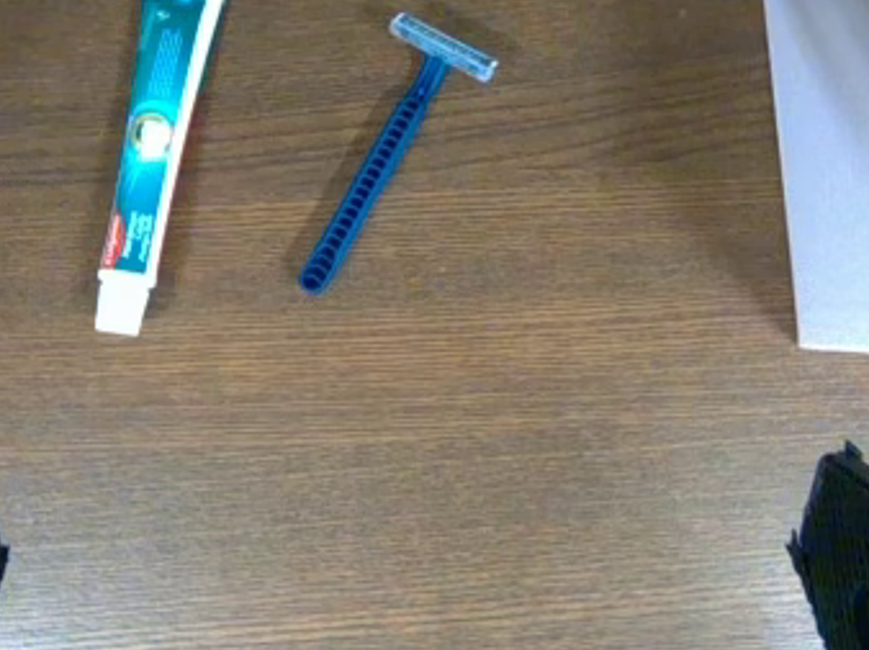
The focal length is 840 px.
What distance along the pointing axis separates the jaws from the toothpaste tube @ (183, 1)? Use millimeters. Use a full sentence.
The approach-axis offset between the TCP and the toothpaste tube is 272 mm.

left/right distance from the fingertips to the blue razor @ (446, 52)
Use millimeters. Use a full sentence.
Compared with the fingertips, the blue razor @ (446, 52) sits off to the side by 16 mm to the right.

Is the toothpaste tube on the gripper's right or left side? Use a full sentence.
To bring the tool in line with the toothpaste tube, nudge it left.

